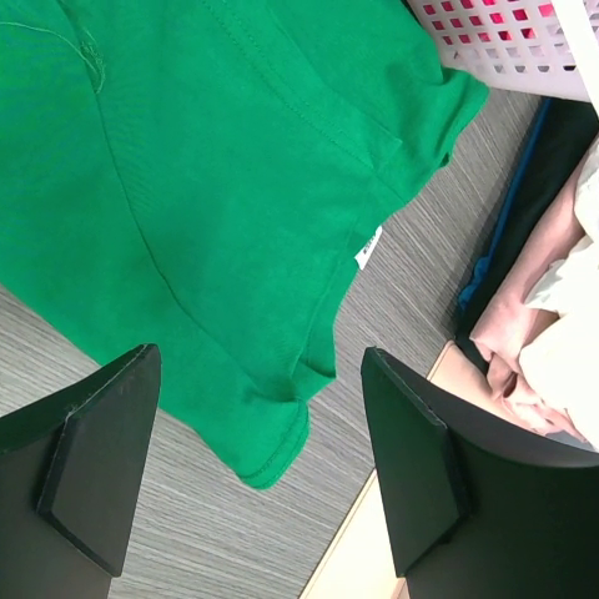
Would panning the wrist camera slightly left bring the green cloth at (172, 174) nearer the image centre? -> Yes.
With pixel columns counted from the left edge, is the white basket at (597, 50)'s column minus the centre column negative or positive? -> Positive.
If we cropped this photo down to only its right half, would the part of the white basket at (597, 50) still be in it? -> Yes.
